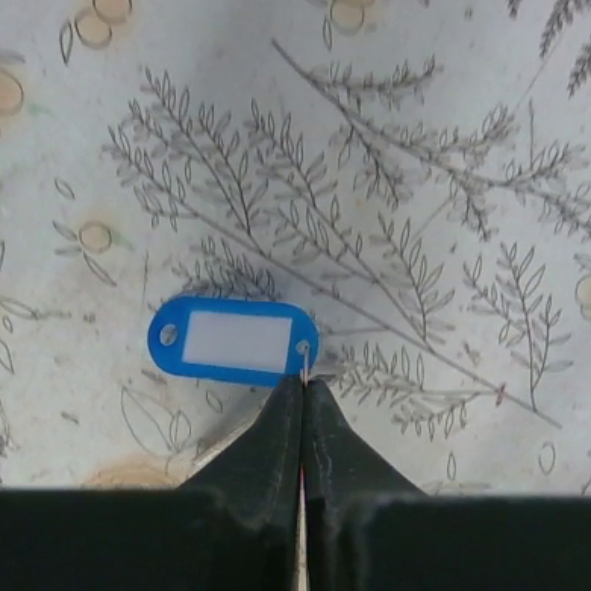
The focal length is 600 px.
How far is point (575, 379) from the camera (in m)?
0.178
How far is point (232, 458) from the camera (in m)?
0.093
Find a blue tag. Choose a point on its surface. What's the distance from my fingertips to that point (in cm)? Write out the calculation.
Where the fingertips would meet: at (304, 394), depth ≈ 14.9 cm
Blue tag: at (243, 343), depth ≈ 15.9 cm
Forward = object depth - fingertip depth = 15.9 - 14.9 = 1.0 cm
Right of the fingertips ≈ -1.6 cm
Down from the fingertips ≈ -1.2 cm
Straight-line distance = sqrt(forward^2 + right^2 + down^2) = sqrt(1.0^2 + (-1.6)^2 + (-1.2)^2) = 2.2 cm
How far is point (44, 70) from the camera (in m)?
0.147
